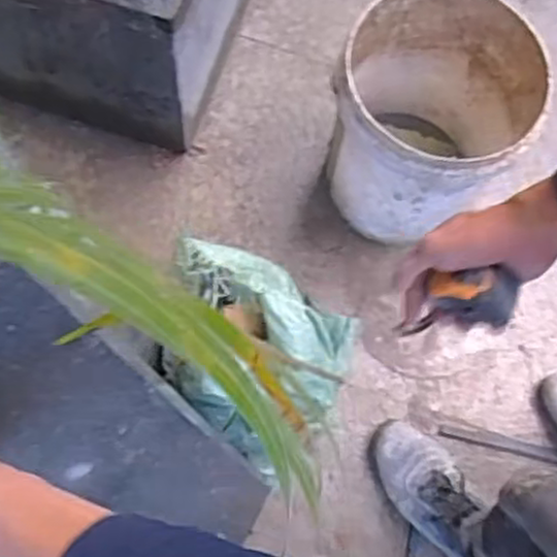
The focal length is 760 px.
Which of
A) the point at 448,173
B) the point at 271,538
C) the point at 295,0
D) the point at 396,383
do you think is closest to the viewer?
the point at 448,173

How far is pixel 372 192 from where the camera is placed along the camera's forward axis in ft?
4.206

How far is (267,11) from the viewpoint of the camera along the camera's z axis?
5.349 ft

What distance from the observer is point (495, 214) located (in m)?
0.597

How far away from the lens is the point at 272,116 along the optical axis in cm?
153.7

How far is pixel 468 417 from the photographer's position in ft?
4.443

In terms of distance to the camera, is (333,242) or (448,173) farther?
(333,242)

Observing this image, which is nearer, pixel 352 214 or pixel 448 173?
pixel 448 173

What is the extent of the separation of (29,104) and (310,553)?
0.972 m

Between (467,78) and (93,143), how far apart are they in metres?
0.717

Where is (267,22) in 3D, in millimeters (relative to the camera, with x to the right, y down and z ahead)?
(-23, -549, 1625)

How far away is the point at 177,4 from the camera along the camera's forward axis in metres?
1.093

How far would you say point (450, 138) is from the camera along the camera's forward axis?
4.958 feet

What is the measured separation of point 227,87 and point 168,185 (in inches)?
9.92

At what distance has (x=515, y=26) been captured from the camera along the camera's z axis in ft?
4.030

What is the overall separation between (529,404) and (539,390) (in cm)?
3.7

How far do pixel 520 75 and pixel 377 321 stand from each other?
19.23 inches

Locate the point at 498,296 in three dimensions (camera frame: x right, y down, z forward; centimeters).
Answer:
(18.4, 1.5, 63.3)

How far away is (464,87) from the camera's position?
1.401 m

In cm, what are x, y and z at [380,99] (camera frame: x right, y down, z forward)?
(20.1, -35.3, 149.8)

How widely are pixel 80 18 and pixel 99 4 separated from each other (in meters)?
0.058

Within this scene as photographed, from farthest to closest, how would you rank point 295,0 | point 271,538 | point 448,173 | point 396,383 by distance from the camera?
point 295,0 > point 396,383 > point 271,538 > point 448,173

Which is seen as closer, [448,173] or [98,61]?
[448,173]
